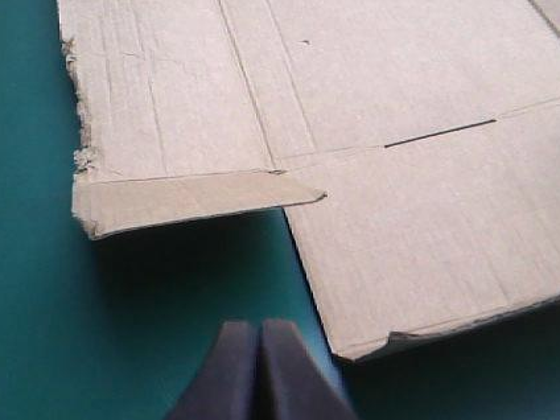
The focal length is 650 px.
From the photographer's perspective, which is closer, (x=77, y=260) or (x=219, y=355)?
(x=219, y=355)

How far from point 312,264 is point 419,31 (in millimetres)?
156

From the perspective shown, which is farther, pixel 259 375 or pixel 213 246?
pixel 213 246

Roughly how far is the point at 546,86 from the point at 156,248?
0.20 meters

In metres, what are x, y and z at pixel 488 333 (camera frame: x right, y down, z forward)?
(0.081, 0.048, 0.261)

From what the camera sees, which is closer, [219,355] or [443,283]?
[219,355]

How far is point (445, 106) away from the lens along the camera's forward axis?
32.3 centimetres

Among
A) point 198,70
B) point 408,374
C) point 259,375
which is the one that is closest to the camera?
point 259,375

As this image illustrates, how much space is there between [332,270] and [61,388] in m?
0.12

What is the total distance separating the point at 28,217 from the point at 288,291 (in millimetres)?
128

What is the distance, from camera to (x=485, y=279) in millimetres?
266

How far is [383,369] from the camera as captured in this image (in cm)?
25.4

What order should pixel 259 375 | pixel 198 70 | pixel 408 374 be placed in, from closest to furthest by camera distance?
1. pixel 259 375
2. pixel 408 374
3. pixel 198 70

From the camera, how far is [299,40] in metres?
0.35

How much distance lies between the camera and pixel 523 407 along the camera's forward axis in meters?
0.24

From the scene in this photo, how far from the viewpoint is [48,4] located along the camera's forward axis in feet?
1.28

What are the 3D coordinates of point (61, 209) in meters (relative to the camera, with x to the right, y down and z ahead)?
(-0.102, 0.000, 0.303)

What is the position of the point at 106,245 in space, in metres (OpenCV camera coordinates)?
(-0.078, 0.016, 0.291)

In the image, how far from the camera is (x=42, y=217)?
0.30 m

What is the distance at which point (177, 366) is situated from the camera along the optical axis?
0.845 feet

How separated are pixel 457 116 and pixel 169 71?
0.489 feet

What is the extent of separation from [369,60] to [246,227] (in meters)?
0.12

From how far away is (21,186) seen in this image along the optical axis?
0.31m
